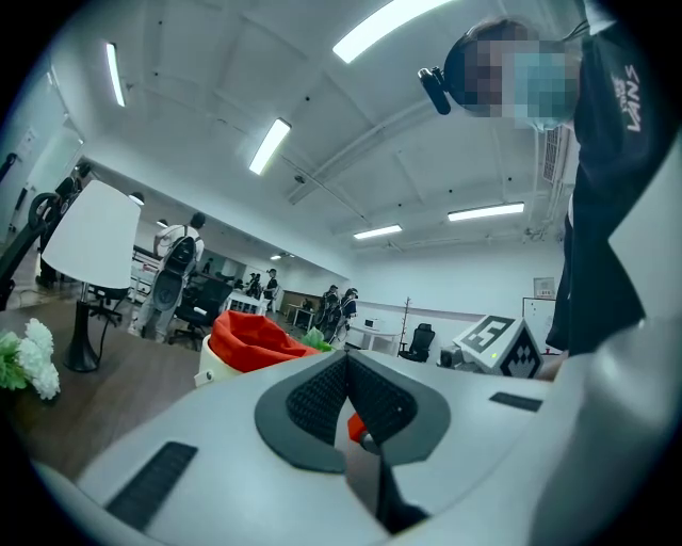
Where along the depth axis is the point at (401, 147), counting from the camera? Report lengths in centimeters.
205.6 cm or so.
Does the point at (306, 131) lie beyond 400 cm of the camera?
No
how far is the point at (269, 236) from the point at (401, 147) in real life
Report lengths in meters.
Close to 3.296 m.
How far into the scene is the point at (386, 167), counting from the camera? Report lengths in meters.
It's 2.519 m away.
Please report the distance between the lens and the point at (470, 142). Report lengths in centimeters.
Depth: 154.5 cm.
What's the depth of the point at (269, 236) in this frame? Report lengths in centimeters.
Depth: 365.1 cm.
